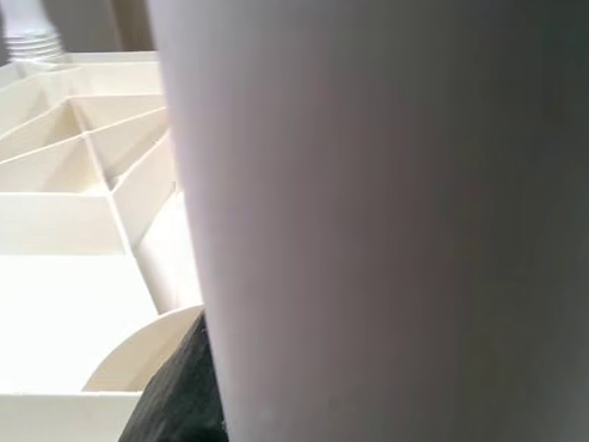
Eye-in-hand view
The scene depth at the surface at 321,155 is 5 cm.
The scene depth at the surface at 520,274 is 5 cm.
As the crow flies, the surface at 259,96 to the surface at 321,155 is 1 cm.
The z-distance from the camera to the surface at 220,437 is 6 cm.
In this image, the depth of the surface at 259,96 is roughly 5 cm.
